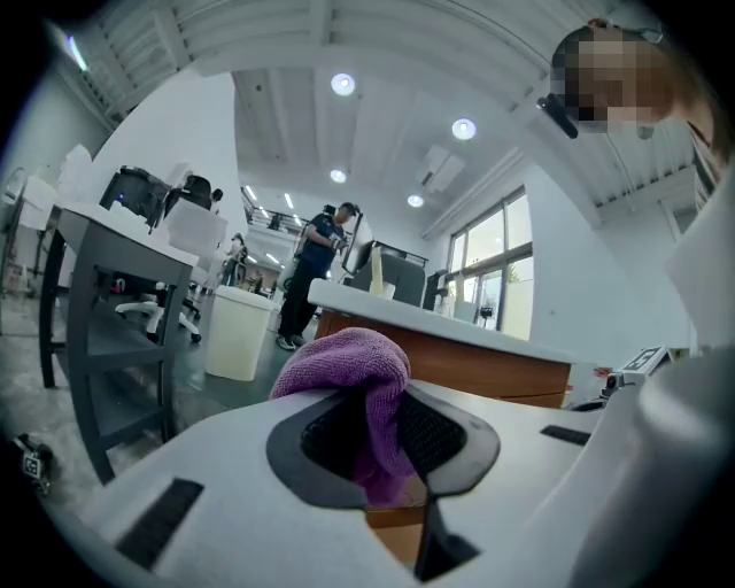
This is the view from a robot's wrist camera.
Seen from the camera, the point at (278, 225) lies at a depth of 250.8 in.
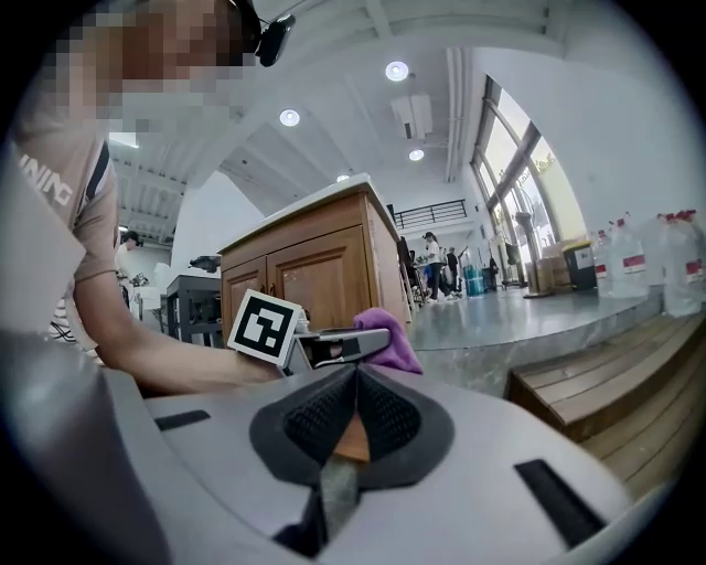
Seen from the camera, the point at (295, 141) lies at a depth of 184.4 in.
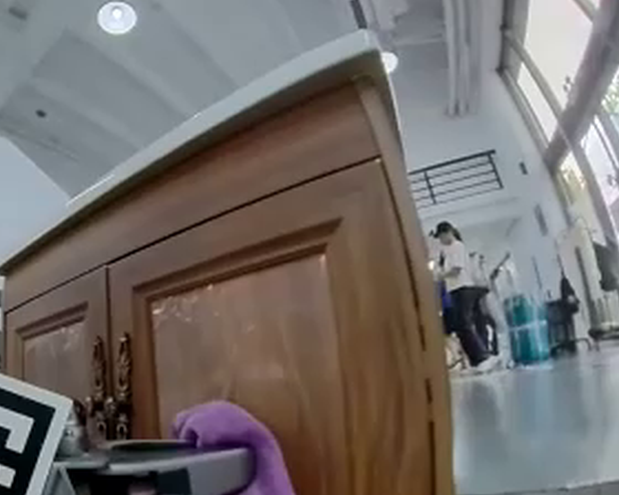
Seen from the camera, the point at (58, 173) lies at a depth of 247.0 in.
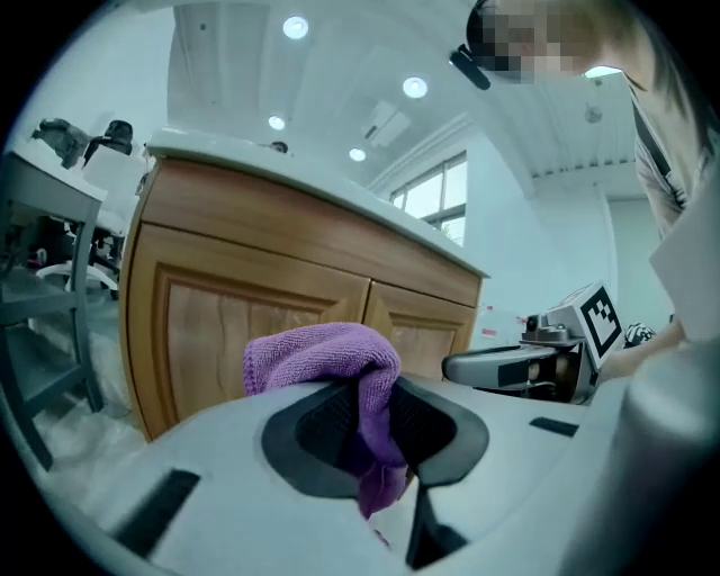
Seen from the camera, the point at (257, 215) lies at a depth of 5.7 in.
